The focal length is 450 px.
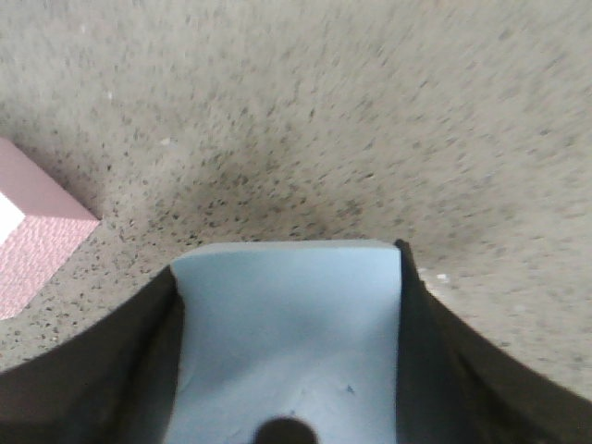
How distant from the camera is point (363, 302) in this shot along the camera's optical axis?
0.352 ft

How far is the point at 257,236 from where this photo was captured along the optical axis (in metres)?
0.221

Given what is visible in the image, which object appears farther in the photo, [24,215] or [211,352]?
[24,215]

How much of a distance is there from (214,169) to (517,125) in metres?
0.149

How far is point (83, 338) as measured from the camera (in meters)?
0.079

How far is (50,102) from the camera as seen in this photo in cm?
22.9

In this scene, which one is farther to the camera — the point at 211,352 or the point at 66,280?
the point at 66,280

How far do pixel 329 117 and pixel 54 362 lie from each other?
175mm

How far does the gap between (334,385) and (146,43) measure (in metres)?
0.193

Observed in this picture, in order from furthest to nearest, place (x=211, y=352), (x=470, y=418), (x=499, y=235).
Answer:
1. (x=499, y=235)
2. (x=211, y=352)
3. (x=470, y=418)

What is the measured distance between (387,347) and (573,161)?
0.545 feet

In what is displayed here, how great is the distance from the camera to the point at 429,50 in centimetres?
22.5

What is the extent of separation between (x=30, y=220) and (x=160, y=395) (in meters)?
0.107

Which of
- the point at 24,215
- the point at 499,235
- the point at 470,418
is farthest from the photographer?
the point at 499,235

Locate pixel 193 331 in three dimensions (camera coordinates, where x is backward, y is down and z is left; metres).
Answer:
(-0.106, 0.030, 0.024)

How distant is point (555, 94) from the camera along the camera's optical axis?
222 mm

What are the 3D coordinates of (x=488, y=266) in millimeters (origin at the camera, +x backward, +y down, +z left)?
(-217, 31, -91)

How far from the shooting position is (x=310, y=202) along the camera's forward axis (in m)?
0.221

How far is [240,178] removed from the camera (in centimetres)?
22.3

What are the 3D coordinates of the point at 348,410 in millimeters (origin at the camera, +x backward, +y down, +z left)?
(-109, 50, -12)

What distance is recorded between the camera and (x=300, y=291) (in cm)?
10.6

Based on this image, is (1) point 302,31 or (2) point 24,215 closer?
(2) point 24,215

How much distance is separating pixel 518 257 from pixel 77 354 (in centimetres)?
20.0
